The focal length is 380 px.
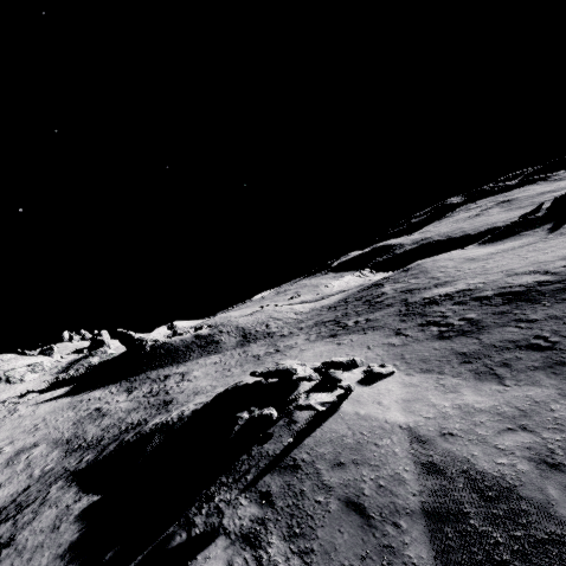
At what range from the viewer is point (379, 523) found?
7519 millimetres

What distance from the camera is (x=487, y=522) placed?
21.5ft

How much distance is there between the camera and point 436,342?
48.7ft

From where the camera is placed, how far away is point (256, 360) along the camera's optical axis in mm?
27178

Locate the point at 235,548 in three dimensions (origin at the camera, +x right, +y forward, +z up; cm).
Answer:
(-101, 815, -578)

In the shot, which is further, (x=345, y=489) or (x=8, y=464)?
(x=8, y=464)

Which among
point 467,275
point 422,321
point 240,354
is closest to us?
point 422,321

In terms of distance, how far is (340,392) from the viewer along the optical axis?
13102mm

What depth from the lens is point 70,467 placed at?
767 inches

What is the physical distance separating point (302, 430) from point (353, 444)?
77.6 inches

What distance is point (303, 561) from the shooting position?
7396 mm

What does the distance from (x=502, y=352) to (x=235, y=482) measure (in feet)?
30.3

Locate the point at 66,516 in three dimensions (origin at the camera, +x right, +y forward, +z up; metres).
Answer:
(-7.00, 12.82, -7.70)

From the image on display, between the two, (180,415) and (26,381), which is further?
(26,381)

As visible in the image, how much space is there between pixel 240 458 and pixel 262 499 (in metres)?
1.98

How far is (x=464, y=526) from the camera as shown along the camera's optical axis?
22.0ft

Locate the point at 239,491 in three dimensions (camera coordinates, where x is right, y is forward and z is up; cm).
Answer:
(-110, 994, -553)

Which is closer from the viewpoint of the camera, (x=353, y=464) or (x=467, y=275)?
(x=353, y=464)

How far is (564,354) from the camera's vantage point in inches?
403

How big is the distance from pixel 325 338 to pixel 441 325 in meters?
8.70

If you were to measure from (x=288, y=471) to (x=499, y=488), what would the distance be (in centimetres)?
515

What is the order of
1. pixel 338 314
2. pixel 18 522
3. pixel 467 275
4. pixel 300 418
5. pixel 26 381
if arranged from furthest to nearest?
pixel 26 381, pixel 338 314, pixel 467 275, pixel 18 522, pixel 300 418

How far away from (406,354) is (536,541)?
925 centimetres
